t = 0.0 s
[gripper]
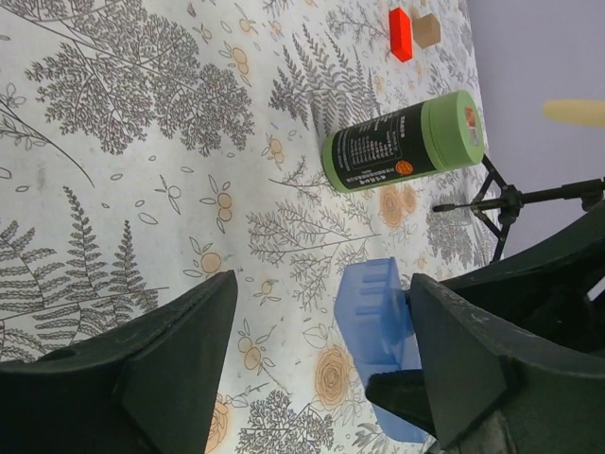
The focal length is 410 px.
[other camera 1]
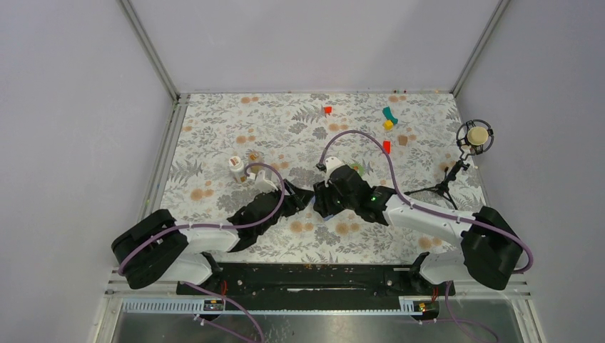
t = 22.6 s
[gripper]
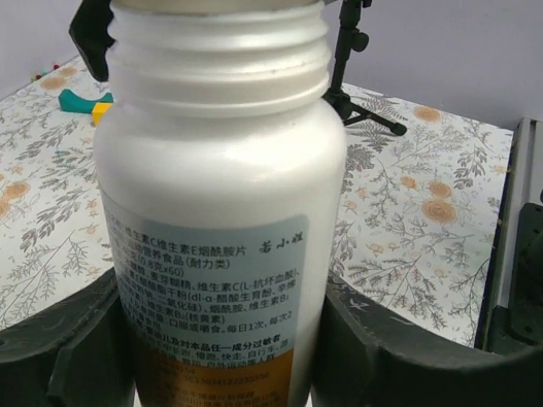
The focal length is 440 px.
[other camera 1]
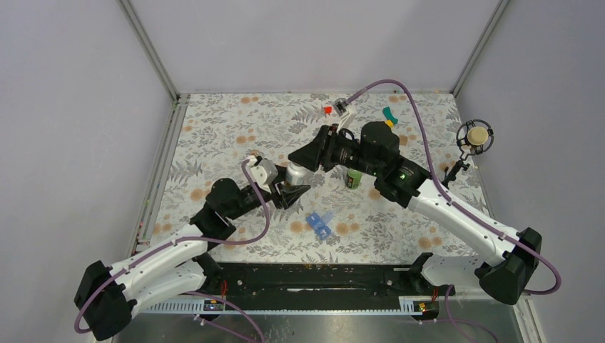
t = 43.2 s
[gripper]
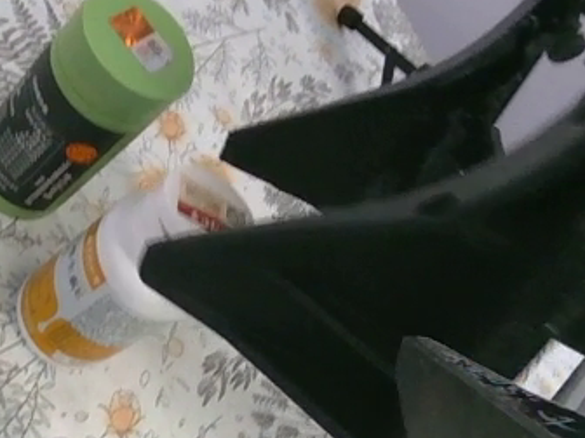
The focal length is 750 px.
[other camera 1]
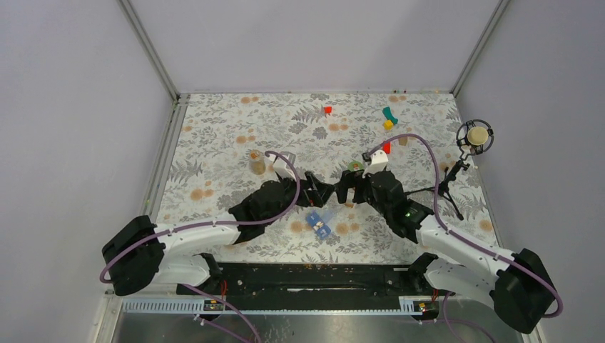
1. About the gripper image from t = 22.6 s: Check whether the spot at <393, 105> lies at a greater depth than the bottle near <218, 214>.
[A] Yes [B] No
A
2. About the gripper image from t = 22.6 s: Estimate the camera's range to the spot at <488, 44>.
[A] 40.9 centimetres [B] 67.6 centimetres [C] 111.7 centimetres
B
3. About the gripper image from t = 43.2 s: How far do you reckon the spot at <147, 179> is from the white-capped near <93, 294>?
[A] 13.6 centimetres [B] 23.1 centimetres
A
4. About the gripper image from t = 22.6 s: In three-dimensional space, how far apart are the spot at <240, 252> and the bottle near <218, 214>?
0.9 centimetres
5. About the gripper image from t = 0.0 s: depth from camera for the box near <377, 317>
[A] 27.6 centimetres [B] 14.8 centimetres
B
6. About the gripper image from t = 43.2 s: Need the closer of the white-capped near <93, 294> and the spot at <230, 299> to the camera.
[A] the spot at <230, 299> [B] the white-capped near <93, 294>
A
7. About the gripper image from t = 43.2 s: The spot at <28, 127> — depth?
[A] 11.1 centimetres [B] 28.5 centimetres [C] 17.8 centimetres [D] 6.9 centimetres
B
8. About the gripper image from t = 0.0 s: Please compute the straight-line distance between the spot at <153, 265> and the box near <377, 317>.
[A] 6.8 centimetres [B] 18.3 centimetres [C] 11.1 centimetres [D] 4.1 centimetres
C
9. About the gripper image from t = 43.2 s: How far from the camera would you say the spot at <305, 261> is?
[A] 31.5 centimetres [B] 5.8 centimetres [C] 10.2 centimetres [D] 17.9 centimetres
D
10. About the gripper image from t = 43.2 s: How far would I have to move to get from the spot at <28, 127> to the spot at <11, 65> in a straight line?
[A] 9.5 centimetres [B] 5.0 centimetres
A
